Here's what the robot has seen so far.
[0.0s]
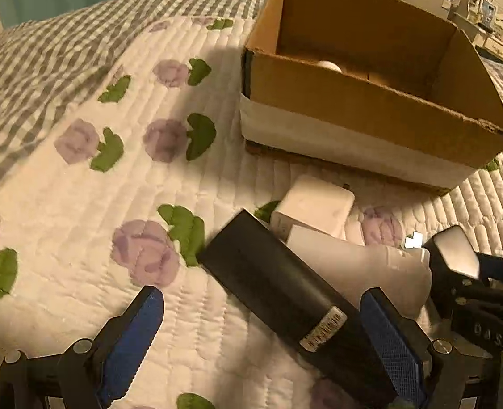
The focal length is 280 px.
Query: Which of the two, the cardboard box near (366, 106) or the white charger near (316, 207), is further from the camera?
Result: The white charger.
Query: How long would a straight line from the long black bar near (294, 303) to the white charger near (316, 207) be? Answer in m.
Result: ~0.078 meters.
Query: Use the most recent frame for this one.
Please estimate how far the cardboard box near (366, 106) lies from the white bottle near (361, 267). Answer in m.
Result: ~0.099 meters.
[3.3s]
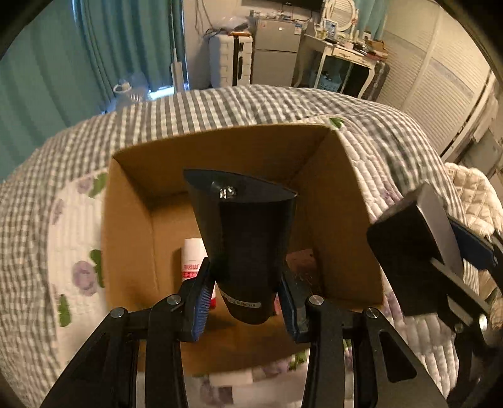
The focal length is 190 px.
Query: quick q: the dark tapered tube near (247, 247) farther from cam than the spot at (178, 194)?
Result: Nope.
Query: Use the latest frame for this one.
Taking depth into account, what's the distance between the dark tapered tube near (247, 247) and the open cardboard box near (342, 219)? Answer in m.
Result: ~0.153 meters.
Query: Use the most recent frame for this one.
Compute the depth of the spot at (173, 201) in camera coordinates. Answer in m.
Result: ~0.235 meters.
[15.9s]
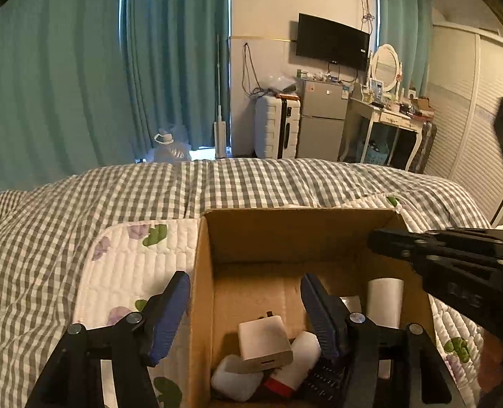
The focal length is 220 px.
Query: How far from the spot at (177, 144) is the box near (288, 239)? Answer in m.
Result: ~1.322 meters.
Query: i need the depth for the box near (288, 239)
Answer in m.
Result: ~0.237 meters.
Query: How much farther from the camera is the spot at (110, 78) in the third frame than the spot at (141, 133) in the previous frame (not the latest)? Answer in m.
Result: 0.891 meters.
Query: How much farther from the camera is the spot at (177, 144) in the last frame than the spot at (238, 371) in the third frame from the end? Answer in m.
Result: 1.230 meters.
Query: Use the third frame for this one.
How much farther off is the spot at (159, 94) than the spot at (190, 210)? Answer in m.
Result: ~1.332 meters.
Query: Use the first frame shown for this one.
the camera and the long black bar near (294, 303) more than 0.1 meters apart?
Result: Yep.
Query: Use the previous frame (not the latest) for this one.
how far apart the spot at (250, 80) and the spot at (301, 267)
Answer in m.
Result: ~1.651 meters.
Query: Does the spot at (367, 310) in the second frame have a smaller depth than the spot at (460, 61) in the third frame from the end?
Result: Yep.
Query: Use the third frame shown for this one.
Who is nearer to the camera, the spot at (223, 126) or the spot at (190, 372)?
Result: The spot at (190, 372).
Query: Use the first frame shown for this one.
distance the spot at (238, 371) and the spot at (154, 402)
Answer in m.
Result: ~0.051 meters.
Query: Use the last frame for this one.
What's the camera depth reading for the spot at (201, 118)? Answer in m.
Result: ~1.890 meters.
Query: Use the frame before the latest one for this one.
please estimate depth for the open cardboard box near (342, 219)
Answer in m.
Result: ~0.178 meters.
